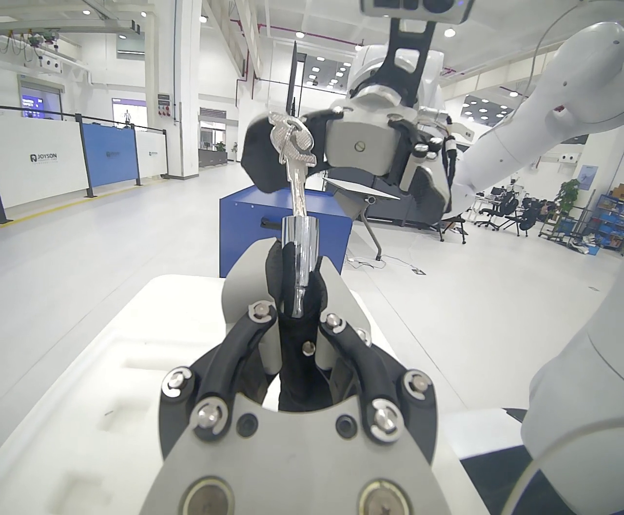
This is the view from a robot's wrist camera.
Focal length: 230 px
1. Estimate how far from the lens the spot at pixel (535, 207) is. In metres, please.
5.09 m
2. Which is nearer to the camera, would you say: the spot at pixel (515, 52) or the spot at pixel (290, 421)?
The spot at pixel (290, 421)
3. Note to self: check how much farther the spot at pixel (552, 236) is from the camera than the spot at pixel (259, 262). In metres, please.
4.95 m
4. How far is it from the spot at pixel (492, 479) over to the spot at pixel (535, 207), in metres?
7.04 m
